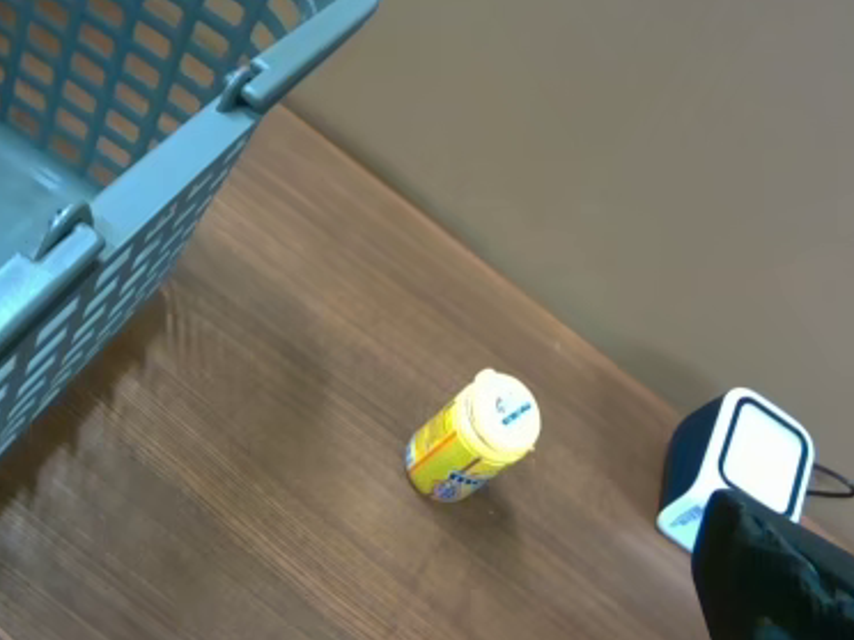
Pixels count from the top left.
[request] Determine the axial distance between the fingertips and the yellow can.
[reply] Around 306 millimeters forward.
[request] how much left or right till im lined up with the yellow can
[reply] That's 97 millimeters to the right.
